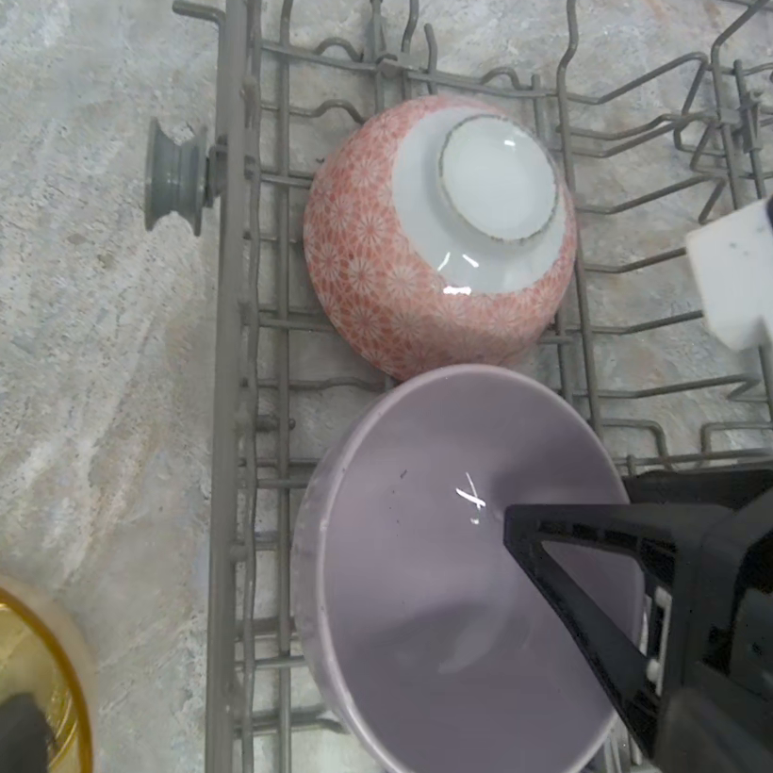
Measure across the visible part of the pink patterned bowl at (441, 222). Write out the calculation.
True span ≈ 10.3 cm
Edge pixels: (306, 253), (573, 214)
Span in the image = sqrt((573 - 306)^2 + (253 - 214)^2) = 270 px
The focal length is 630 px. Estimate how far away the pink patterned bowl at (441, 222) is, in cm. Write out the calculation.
Depth = focal length * true span / span in the image = 630 * 10.3 / 270 = 24.0 cm
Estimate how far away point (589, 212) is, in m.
0.31
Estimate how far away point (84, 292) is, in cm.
24.2
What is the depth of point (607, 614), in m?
0.19
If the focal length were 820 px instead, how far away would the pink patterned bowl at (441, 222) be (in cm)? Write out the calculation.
Depth = focal length * true span / span in the image = 820 * 10.3 / 270 = 31.3 cm
